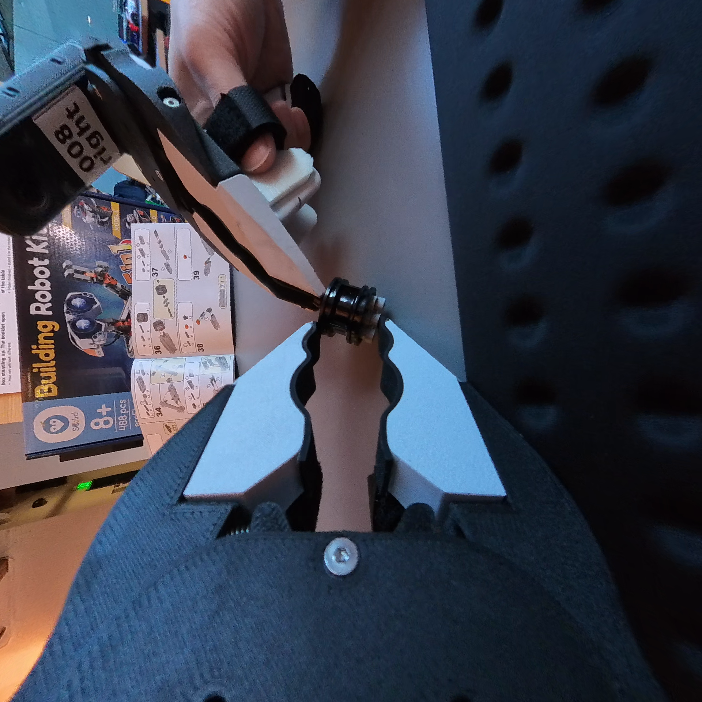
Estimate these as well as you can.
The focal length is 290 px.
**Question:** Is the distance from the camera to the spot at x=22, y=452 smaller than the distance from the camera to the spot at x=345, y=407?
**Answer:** No

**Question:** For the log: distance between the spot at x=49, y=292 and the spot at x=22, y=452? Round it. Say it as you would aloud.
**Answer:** Four hundred forty centimetres

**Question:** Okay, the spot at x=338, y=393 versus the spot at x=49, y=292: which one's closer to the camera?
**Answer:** The spot at x=338, y=393

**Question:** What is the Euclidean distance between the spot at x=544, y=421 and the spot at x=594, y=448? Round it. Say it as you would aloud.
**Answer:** One centimetre

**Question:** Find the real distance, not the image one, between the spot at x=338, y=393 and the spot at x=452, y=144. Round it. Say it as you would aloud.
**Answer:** Fifteen centimetres

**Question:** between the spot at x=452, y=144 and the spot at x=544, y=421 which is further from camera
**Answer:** The spot at x=452, y=144

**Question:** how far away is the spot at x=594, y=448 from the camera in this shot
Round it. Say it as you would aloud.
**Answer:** Seven centimetres

